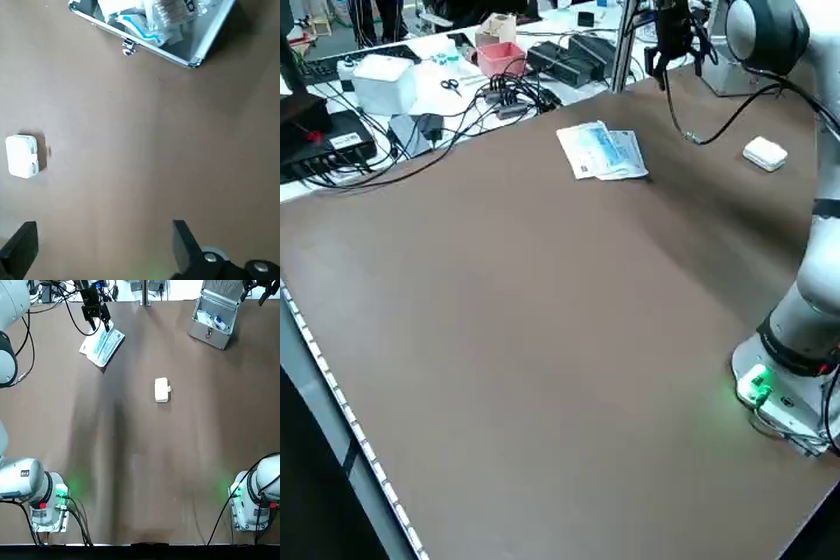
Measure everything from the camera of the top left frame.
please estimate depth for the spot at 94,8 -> 17.9 in
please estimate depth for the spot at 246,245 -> 22.9 in
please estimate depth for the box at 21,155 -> 22.4 in
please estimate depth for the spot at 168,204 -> 23.1 in
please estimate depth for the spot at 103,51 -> 20.4 in
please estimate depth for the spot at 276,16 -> 18.0 in
